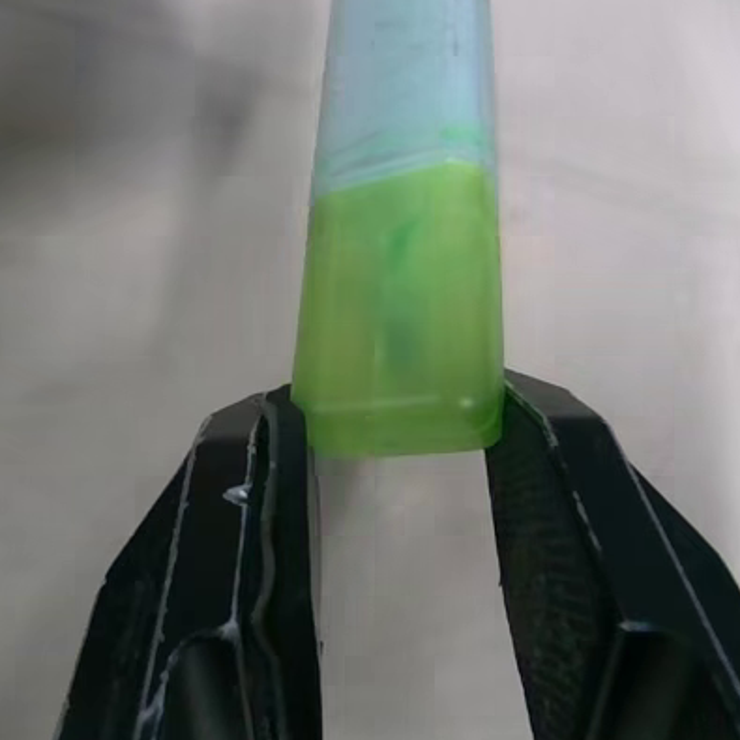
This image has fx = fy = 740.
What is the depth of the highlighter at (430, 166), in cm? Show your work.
Actual size ≈ 2.4 cm
Opposite edges: (313, 166), (495, 166)
Apparent size = 495 − 313 = 182 px
Distance from the camera = focal length × actual size / apparent size = 740 × 2.4 / 182 = 9.8 cm
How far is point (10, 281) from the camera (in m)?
0.13
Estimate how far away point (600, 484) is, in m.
0.07
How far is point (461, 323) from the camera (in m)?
0.08
